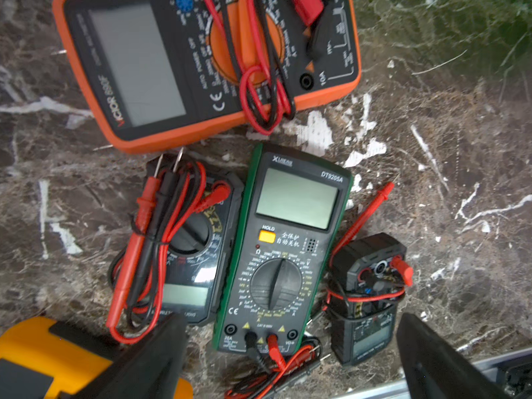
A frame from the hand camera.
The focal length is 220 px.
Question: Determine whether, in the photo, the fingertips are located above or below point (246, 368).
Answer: above

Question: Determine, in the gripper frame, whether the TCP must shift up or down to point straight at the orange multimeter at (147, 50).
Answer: up

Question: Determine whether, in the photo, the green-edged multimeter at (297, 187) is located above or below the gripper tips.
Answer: above

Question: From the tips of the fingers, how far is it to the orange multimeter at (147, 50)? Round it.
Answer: roughly 6 in

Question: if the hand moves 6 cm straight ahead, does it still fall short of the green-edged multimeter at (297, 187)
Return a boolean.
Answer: true

